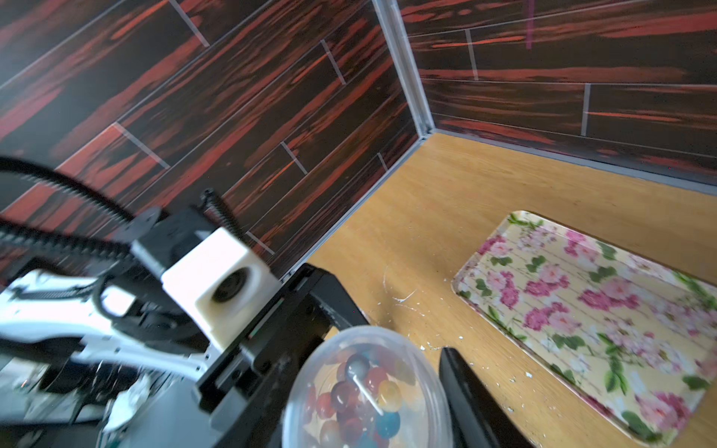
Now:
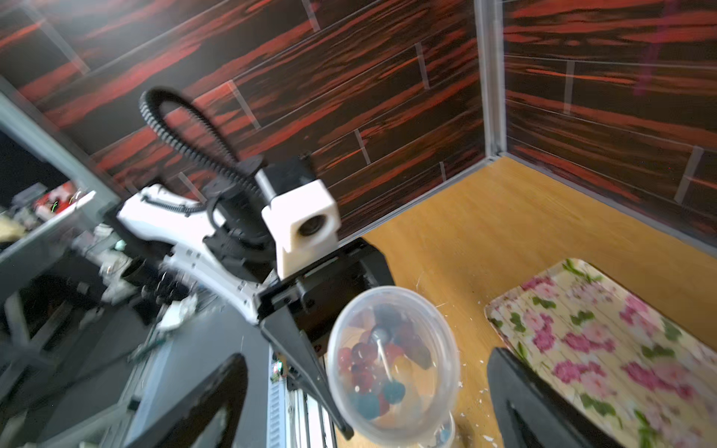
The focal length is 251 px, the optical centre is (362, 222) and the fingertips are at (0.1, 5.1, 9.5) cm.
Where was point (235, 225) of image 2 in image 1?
[146, 300]
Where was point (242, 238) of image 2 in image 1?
[162, 311]
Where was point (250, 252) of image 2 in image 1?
[172, 331]
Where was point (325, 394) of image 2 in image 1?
out of view
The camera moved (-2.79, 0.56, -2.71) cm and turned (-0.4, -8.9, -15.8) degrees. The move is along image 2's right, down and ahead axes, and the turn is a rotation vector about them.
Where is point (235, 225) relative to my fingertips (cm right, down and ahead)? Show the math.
In image 1: (146, 300)
Lens distortion: small
With the camera's turn undone = (146, 300) rotated by (0.4, 8.9, 15.8) degrees = (195, 240)
Parallax in x = 195 - 235 = -40 px
Pixels from centre = 195 - 362 = -167 px
Depth = (focal length · move right - pixels from centre · move ahead) / parallax = (251 · (-2.79) - (-167) · (-2.71)) / (-40) = (-700.29 - 452.57) / (-40) = -1152.86 / (-40) = 28.8 cm
Right of the camera = (x - centre x) · depth / focal length = (235 - 362) · 28.8 / 251 = -14.6 cm
Down from the camera = (y - centre y) · depth / focal length = (225 - 222) · 28.8 / 251 = 0.3 cm
Offset = (right, down, depth) - fingertips = (-14.6, 0.3, 28.8) - (0.1, 5.1, 9.5) = (-14.7, -4.8, 19.3) cm
Between the fingers? no
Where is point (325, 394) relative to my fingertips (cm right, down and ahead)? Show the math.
In image 1: out of view, so can't triangulate
Depth ≈ 14.4 cm
Right of the camera ≈ -2.2 cm
Down from the camera ≈ 9.2 cm
Offset = (right, down, depth) - fingertips = (-2.2, 9.2, 14.4) - (0.1, 5.1, 9.5) = (-2.3, 4.1, 4.9) cm
Between the fingers? no
